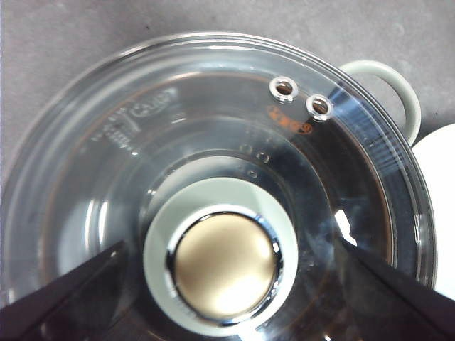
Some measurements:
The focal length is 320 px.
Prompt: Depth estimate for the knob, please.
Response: 124 millimetres

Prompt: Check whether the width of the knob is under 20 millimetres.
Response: no

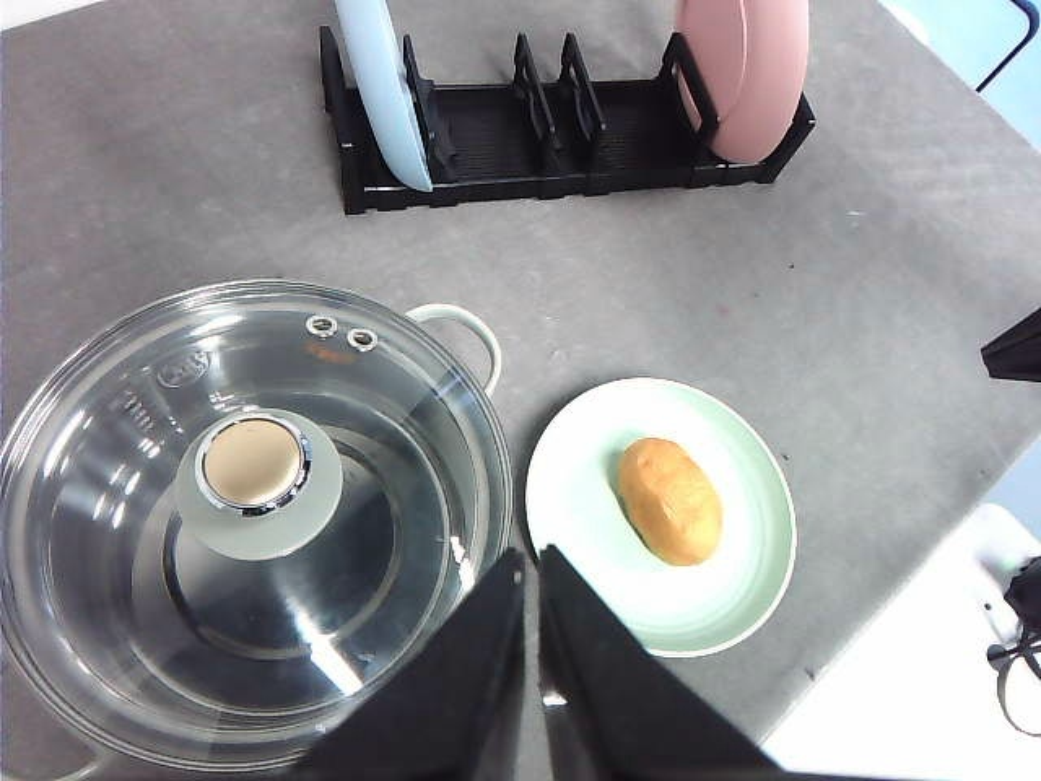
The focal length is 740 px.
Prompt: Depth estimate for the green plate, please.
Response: 551 millimetres

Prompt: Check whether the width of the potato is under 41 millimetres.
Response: no

